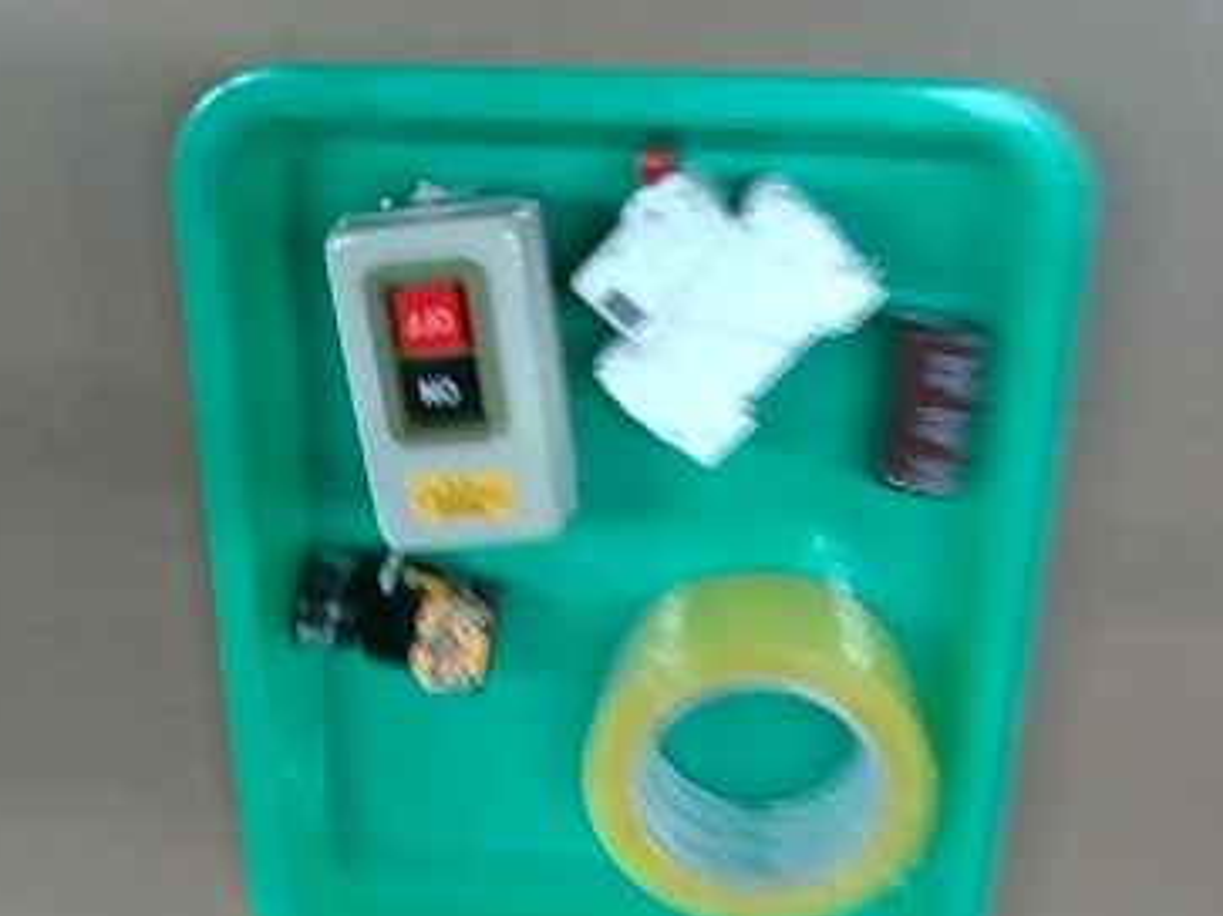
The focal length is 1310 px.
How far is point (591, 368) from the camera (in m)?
0.42
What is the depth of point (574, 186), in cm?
39.4
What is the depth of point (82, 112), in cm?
40.3
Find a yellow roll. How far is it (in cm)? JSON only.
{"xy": [769, 863], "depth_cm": 44.5}
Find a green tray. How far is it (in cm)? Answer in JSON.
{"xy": [416, 836], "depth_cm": 49.8}
